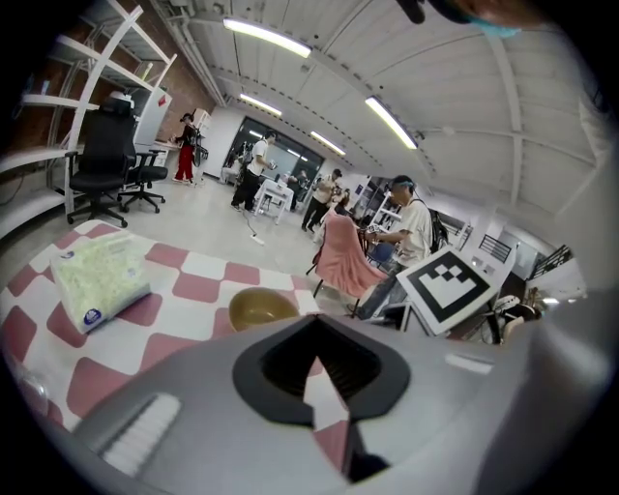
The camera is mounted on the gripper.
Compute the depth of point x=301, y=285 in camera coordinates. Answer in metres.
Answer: about 0.391 metres
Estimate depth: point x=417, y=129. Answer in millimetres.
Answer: about 1798 millimetres
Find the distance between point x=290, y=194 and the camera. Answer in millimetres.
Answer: about 2851 millimetres
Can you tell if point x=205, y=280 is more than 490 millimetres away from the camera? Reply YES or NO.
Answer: NO
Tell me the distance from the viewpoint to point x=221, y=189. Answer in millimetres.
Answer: about 3491 millimetres
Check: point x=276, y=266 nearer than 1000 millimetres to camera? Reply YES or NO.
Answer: NO
